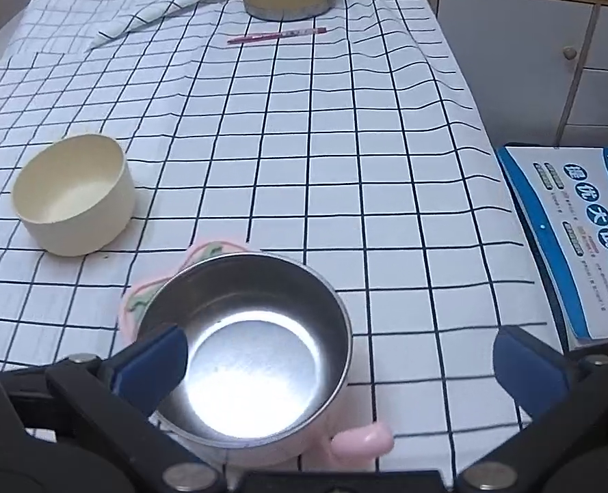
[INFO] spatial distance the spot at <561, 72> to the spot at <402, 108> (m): 0.495
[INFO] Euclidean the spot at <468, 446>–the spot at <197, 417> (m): 0.169
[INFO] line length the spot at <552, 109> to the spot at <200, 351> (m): 0.847
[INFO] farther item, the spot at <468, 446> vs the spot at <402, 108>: spot at <402, 108>
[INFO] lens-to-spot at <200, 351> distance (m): 0.321
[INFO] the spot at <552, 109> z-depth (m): 0.877
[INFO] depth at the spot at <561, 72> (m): 0.811
